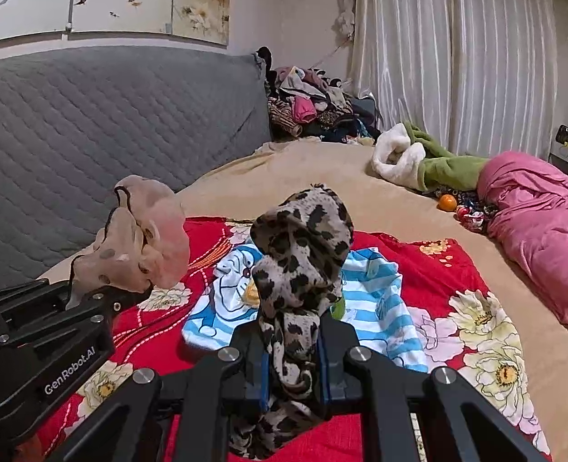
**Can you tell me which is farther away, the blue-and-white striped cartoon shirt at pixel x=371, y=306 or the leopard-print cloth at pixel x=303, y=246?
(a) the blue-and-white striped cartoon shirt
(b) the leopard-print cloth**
a

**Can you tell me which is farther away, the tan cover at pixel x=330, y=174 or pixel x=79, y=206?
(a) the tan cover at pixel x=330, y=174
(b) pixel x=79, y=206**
a

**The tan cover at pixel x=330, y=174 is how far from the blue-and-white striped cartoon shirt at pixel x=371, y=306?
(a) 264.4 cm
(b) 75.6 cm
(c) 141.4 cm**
b

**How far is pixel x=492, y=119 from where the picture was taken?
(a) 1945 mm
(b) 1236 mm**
a

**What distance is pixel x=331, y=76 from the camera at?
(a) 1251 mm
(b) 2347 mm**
b

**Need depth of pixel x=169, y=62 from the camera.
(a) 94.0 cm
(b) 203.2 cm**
a

